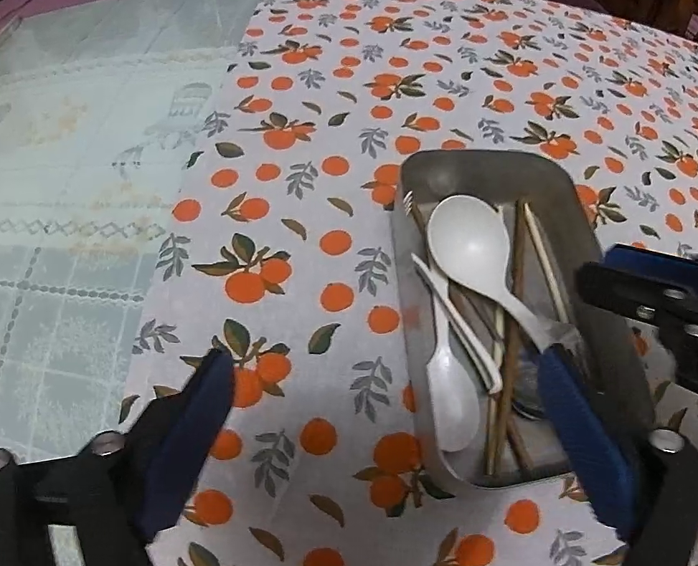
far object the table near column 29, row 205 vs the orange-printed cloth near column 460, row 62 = orange-printed cloth
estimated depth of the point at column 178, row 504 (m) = 0.080
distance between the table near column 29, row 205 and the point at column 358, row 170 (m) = 0.307
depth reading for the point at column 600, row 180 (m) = 0.343
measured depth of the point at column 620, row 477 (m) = 0.066
